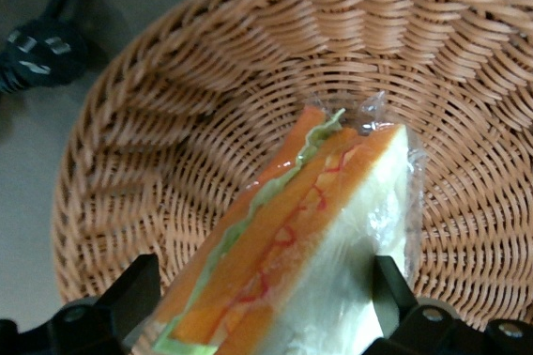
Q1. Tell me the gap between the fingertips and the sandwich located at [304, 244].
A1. ~4 cm

